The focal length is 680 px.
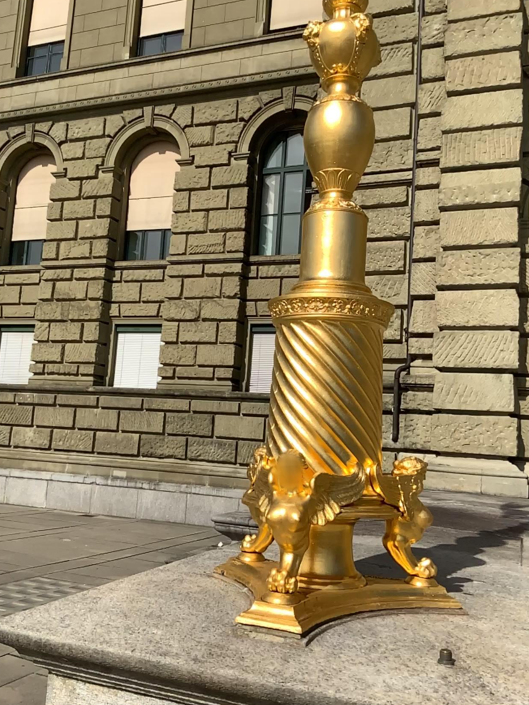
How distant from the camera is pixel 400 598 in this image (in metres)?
2.13

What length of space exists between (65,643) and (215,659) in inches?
15.9

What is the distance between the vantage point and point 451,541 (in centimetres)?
330

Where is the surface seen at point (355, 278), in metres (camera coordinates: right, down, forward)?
(0.30, -0.24, 2.24)

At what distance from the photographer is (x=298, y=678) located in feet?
5.10

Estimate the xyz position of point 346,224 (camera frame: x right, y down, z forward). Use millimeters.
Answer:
(265, -415, 2213)

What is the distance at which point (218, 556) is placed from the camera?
269 centimetres

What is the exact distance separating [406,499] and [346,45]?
159 centimetres

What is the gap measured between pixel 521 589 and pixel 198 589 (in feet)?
3.94

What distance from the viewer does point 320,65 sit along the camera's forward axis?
7.89 feet

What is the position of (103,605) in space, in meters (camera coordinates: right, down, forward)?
(-0.48, 0.75, 2.01)

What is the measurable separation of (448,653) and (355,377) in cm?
83

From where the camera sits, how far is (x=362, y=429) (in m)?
2.17

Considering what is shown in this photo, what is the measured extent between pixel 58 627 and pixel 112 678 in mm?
198

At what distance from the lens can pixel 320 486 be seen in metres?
2.01

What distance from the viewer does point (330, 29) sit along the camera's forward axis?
7.94ft

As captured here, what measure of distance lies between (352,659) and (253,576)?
0.69 metres

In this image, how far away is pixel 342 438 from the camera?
7.01 ft
